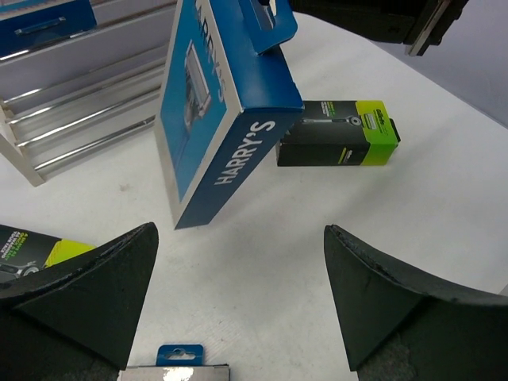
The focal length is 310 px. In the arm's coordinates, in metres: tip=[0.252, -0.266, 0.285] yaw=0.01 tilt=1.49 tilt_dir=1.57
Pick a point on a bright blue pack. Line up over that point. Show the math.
Bright blue pack: pixel (232, 101)
Spot straight below the gripper: (240, 335)
Error right in the image ≈ -0.006 m
Error up in the image ≈ 0.054 m
Image right, in the arm's axes = (cos(yaw), sin(yaw)) = (cos(0.01), sin(0.01)) = (1.000, 0.010)
Image up, in the arm's axes = (-sin(yaw), cos(yaw)) = (-0.010, 1.000)
Move = error right · image right + error up · image up = -0.006 · (1.000, 0.010) + 0.054 · (-0.010, 1.000) = (-0.007, 0.054) m
Goal = tip + move = (0.252, -0.266) + (-0.007, 0.054) = (0.245, -0.212) m
Length of the move = √((-0.007)² + 0.054²) = 0.054 m
Lined up before moving (within 0.02 m)? 0.054 ≥ 0.02, so no
